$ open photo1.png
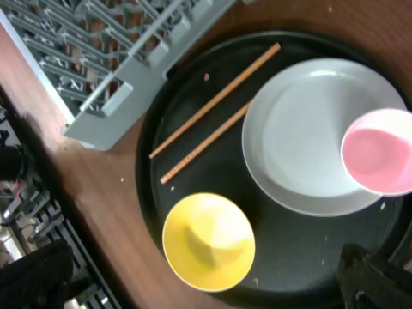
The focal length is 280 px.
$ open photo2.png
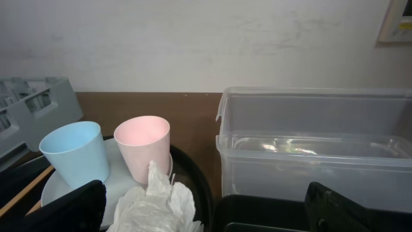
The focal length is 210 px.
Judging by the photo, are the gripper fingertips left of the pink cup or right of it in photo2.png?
right
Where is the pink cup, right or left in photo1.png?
right
